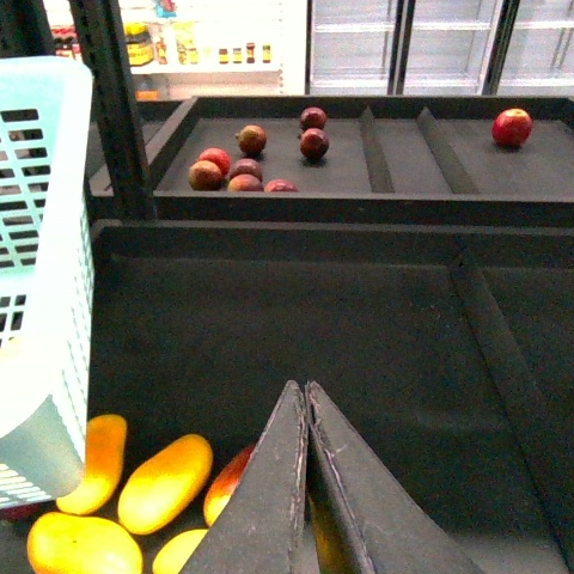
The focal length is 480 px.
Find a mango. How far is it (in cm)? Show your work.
Position in the image: (169, 481)
Edges: (124, 525), (207, 442)
Apparent size = √((207 - 124)² + (525 - 442)²) = 117 px
Actual size ≈ 11.8 cm
Distance = focal length · actual size / apparent size = 480 · 11.8 / 117 = 48.4 cm
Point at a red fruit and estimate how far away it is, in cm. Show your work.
Position in the image: (511, 128)
Edges: (494, 123), (530, 132)
Apparent size = √((530 - 494)² + (132 - 123)²) = 37 px
Actual size ≈ 9.3 cm
Distance = focal length · actual size / apparent size = 480 · 9.3 / 37 = 120.6 cm
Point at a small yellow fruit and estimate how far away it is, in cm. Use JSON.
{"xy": [176, 553], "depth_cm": 43.3}
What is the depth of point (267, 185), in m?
1.008
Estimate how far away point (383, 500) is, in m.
0.067
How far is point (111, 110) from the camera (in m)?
0.780
